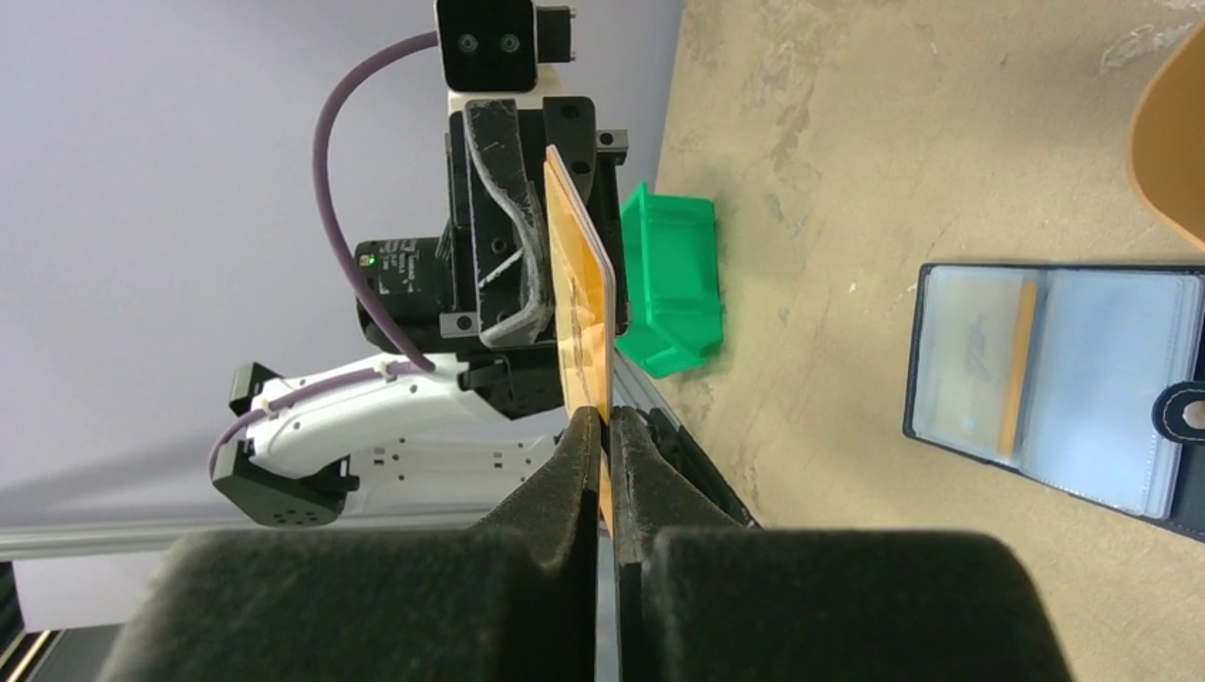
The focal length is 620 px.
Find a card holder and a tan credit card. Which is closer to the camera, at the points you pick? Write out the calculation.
Card holder: pixel (1077, 408), depth: about 26.8 cm
Tan credit card: pixel (583, 273), depth: about 13.7 cm
Comparison: 13.7 < 26.8
Answer: tan credit card
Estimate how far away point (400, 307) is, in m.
0.320
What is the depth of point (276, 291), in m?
0.761
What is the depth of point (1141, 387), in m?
0.243
